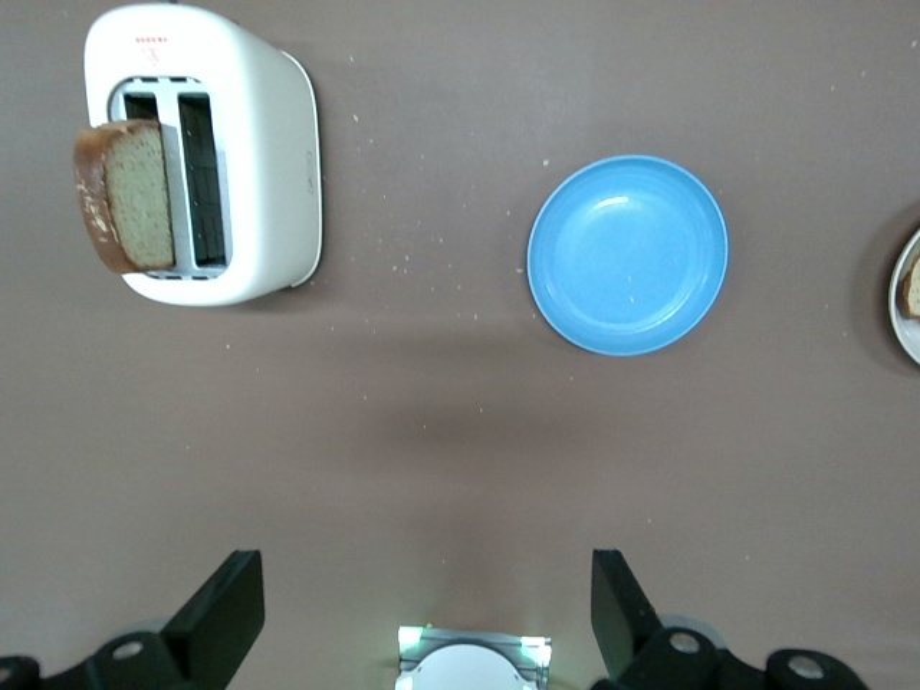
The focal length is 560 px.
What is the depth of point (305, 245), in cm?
53.7
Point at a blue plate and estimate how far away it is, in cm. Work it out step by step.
Location: (627, 252)
Edges: (528, 255), (726, 255)
Apparent span = 726 - 528 = 198 px
True span ≈ 19.7 cm
Distance = focal length * true span / apparent span = 560 * 19.7 / 198 = 55.7 cm
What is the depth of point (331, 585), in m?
0.707
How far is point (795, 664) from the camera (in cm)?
9.6
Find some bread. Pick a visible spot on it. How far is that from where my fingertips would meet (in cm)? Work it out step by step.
Where the fingertips would meet: at (430, 561), depth ≈ 16.4 cm
Bread: at (120, 166), depth ≈ 37.3 cm
Forward = object depth - fingertip depth = 37.3 - 16.4 = 20.9 cm
Right of the fingertips ≈ -22.3 cm
Down from the fingertips ≈ -18.8 cm
Total distance = sqrt(forward^2 + right^2 + down^2) = sqrt(20.9^2 + (-22.3)^2 + (-18.8)^2) = 35.9 cm
